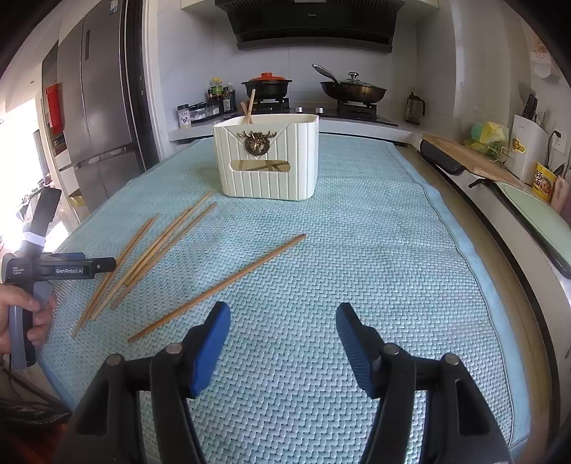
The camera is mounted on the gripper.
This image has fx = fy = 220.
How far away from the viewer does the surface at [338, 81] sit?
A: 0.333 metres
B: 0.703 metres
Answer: B
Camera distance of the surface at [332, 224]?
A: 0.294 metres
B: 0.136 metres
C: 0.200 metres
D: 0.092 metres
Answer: A
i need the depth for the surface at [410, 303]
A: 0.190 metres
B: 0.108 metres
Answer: A
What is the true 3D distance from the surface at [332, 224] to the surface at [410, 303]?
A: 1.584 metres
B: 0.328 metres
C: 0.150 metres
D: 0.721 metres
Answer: C
